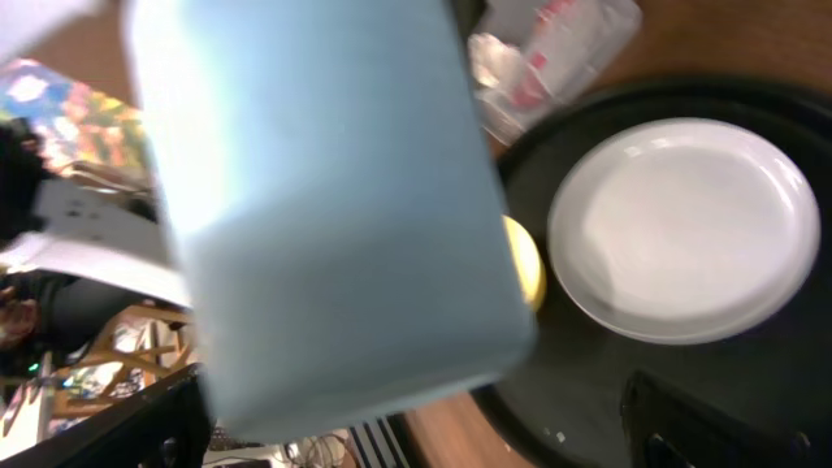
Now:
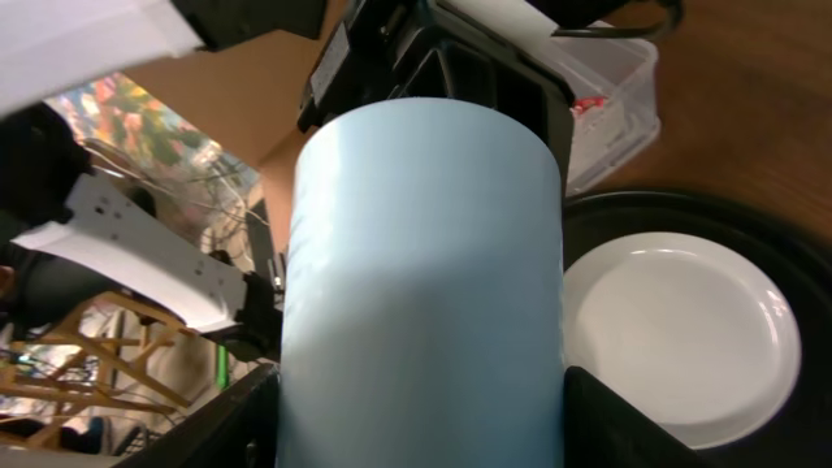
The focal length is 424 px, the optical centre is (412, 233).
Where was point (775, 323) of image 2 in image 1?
[785, 189]
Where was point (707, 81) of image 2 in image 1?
out of view
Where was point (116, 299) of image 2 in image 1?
[142, 311]
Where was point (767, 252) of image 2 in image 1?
[770, 120]
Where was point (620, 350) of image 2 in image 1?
[632, 252]
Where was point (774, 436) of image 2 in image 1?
[797, 302]
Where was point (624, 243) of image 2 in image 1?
[617, 142]
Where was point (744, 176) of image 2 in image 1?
[735, 45]
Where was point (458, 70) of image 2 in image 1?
moved
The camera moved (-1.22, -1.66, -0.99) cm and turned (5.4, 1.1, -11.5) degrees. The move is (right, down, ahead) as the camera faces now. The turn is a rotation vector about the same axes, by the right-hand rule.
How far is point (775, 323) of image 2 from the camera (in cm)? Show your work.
Same point in image 1: (785, 189)
Lens distortion: small
Corrected for the turn = (785, 189) rotated by (-5.4, -1.1, 11.5) degrees = (769, 303)
Disparity in y = 303 - 323 = -20 px
Pixels from centre = 303 - 233 = 70 px
Depth = (focal length × move down - pixels from centre × move ahead) / disparity = (424 × (-1.66) - 70 × (-0.99)) / (-20) = (-703.84 - (-69.3)) / (-20) = -634.54 / (-20) = 31.7 cm
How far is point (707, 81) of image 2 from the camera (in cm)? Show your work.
Same point in image 1: out of view, so can't triangulate
Depth ≈ 46.6 cm
